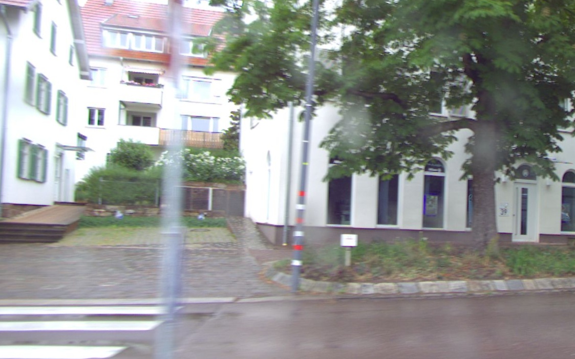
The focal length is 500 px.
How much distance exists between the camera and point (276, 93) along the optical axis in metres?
9.89

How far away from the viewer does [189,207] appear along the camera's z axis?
21.1m

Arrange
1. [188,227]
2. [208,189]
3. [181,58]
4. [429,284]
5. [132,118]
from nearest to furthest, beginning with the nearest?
[181,58]
[429,284]
[188,227]
[208,189]
[132,118]

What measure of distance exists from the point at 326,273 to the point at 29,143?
16.1 metres

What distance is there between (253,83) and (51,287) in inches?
201

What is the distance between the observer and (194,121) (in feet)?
136

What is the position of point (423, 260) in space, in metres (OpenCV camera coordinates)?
(2.59, 1.48, 9.29)

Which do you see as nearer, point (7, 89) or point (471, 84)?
point (471, 84)

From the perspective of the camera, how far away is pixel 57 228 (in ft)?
57.2

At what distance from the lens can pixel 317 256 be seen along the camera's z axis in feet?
32.7

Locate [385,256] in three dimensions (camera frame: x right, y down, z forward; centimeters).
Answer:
(185, 141, 931)

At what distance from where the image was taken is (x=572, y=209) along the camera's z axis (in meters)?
18.3

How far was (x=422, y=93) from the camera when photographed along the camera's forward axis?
35.1 feet

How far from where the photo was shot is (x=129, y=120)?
37.6 metres

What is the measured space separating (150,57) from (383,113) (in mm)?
9623

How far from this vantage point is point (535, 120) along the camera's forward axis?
37.6ft

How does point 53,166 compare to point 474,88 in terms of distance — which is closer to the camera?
point 474,88

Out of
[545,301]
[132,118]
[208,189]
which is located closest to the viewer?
[545,301]

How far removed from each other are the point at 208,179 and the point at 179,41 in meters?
20.1

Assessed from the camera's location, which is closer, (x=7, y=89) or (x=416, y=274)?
(x=416, y=274)

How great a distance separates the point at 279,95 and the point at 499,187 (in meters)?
11.0

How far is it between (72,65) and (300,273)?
22.1 m

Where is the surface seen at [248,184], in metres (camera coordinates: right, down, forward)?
(-1.58, 0.20, 21.81)
